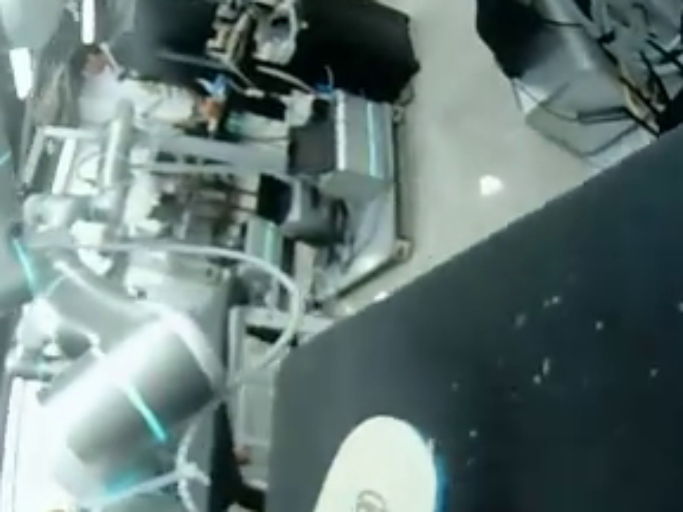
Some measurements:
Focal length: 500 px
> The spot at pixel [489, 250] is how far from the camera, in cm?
approx. 35 centimeters
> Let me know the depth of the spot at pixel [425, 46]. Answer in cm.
approx. 211 centimeters
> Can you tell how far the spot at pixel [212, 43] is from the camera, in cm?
approx. 215 centimeters
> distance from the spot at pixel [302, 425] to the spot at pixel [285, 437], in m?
approx. 0.07 meters
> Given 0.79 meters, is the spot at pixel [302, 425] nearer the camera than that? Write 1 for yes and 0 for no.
1
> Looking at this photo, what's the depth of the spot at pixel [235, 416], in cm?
approx. 130 centimeters
